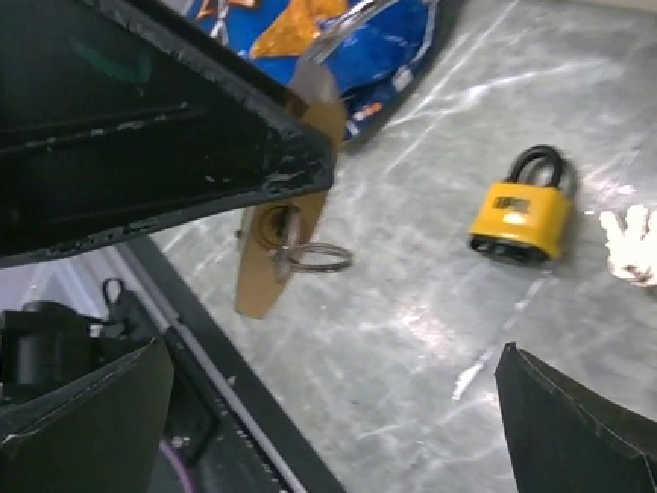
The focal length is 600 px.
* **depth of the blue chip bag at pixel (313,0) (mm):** 470
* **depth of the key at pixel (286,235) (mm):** 162
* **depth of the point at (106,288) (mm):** 632
